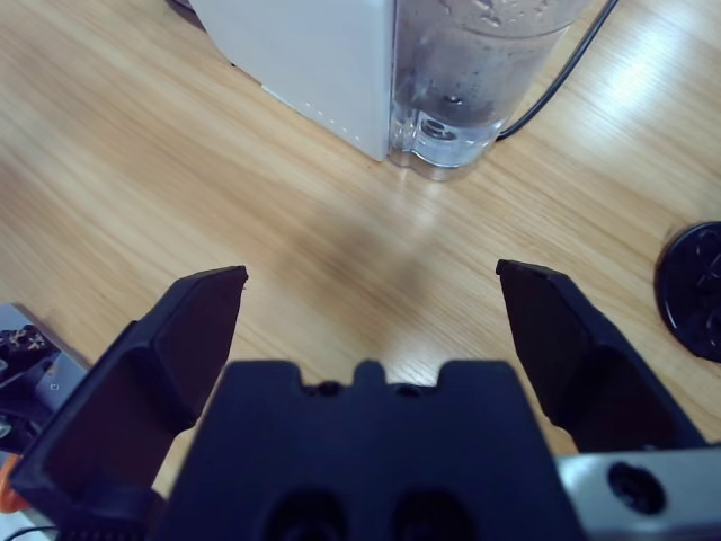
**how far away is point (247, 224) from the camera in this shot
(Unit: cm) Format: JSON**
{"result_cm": 27.6}

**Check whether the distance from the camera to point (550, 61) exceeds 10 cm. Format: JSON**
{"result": true}

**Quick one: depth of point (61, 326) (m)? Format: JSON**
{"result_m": 0.271}

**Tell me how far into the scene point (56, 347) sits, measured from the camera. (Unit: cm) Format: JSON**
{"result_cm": 25.9}

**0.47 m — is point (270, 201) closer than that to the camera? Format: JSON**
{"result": true}

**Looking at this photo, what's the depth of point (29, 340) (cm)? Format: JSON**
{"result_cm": 24.5}

